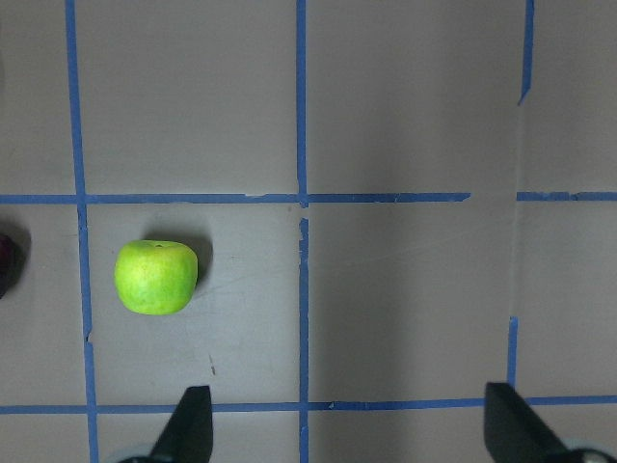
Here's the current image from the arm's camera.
is the gripper right of the green apple at (156,278)
Answer yes or no.
Yes
How far must you still advance to be level with the green apple at (156,278)?
0.262 m
